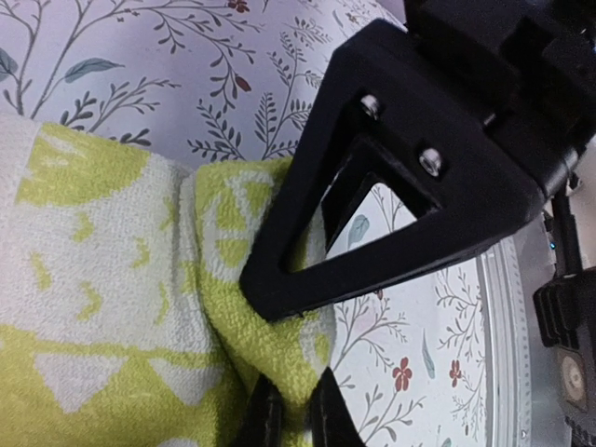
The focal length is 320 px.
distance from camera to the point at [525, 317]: 0.299 m
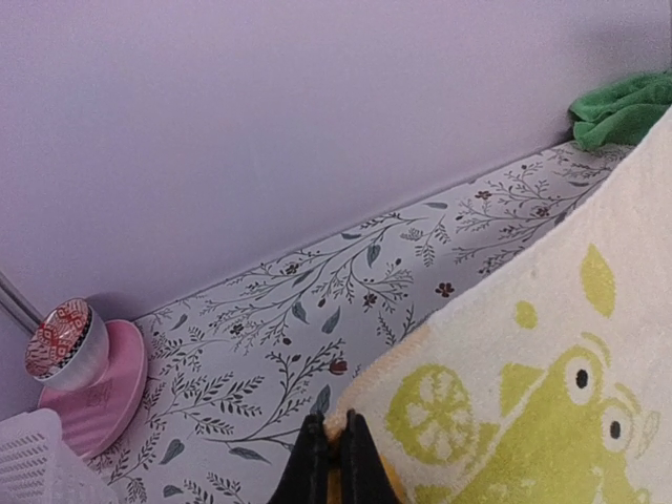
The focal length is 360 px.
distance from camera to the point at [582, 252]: 0.146 m
